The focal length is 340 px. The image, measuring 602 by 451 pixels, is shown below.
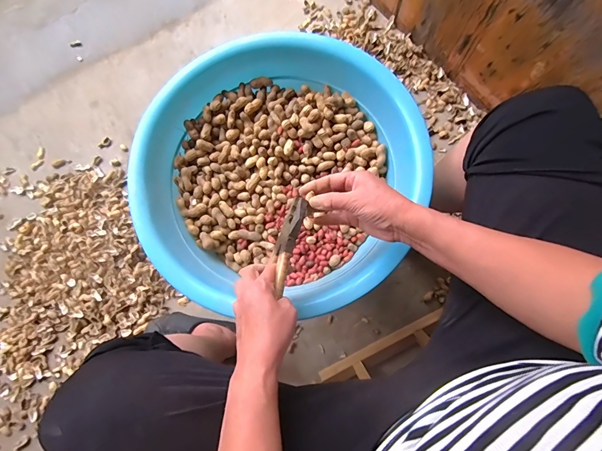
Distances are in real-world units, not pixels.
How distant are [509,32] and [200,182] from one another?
2.328 feet

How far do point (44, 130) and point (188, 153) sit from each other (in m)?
0.592

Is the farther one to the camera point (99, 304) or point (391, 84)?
point (99, 304)

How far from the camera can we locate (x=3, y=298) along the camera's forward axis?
2.587ft

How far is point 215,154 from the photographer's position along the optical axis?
1.954ft

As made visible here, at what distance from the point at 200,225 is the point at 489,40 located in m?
0.753

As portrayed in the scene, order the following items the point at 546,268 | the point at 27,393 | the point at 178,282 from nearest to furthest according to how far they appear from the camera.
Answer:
the point at 546,268, the point at 178,282, the point at 27,393

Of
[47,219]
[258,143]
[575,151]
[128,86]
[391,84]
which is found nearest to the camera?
[575,151]

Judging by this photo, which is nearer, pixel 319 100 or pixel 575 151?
pixel 575 151

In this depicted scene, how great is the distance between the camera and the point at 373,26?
3.169 ft

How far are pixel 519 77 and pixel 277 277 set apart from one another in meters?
0.743

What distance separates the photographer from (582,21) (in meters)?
0.588

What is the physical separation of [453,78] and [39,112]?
1.124 metres

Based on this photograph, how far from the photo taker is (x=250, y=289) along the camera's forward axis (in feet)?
1.223

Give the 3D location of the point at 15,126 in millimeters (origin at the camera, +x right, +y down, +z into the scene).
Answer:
(-765, -265, 900)

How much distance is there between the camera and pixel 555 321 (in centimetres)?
30.0

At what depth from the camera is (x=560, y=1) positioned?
59.6cm

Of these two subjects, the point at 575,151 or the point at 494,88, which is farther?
the point at 494,88

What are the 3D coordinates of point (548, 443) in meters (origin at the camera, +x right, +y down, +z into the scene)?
(0.149, 0.131, 0.202)

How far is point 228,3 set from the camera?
995 millimetres

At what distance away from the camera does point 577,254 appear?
11.89 inches

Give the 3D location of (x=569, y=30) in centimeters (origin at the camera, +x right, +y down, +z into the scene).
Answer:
(48.9, -35.6, 61.3)

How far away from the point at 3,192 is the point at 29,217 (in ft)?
0.351
